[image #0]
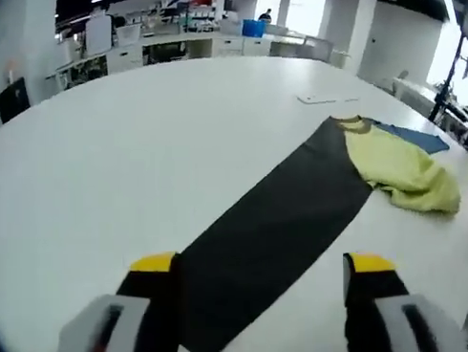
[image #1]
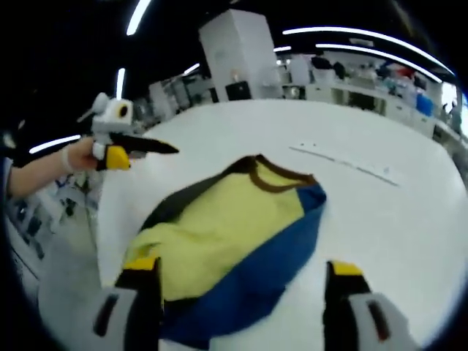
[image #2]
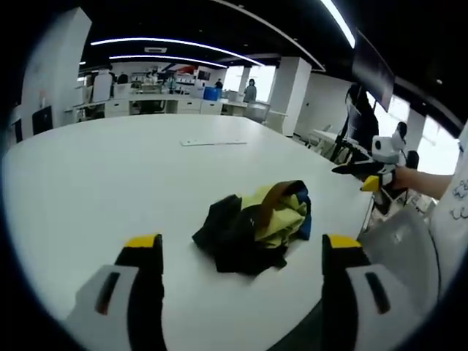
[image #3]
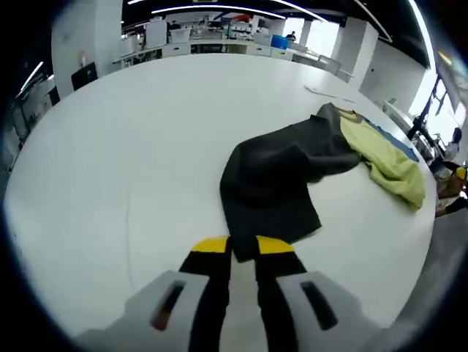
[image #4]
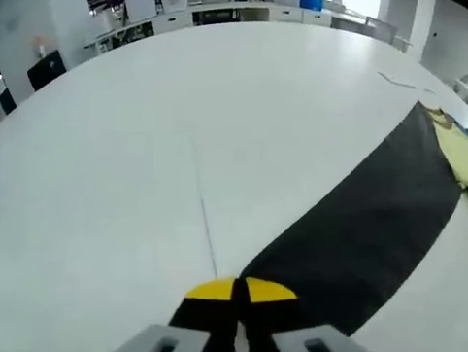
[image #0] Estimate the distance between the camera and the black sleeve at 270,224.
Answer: 216 millimetres.
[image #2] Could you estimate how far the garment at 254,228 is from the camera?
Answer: 194 millimetres.
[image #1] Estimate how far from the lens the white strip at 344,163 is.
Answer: 284 millimetres.
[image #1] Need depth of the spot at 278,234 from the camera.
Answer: 162 millimetres.
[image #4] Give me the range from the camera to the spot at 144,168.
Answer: 188 millimetres.
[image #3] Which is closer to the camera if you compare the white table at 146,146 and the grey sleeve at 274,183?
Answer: The grey sleeve.
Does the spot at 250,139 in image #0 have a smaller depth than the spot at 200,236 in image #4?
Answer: No.
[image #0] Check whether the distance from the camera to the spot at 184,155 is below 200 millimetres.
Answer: No.
